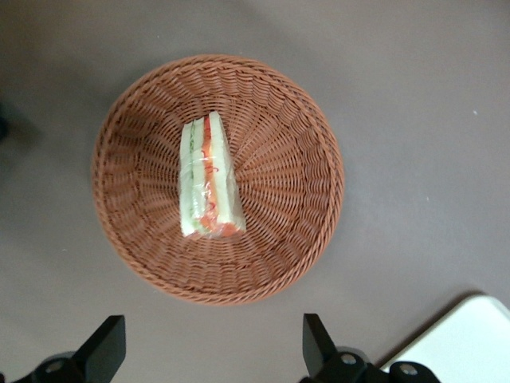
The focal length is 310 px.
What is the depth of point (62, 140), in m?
0.41
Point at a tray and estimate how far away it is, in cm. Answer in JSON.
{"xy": [462, 339], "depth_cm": 44.4}
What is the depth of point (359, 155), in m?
0.40
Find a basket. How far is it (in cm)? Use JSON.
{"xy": [295, 263], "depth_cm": 37.6}
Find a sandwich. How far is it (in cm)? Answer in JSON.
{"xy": [208, 177], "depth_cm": 30.8}
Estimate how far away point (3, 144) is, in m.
0.41
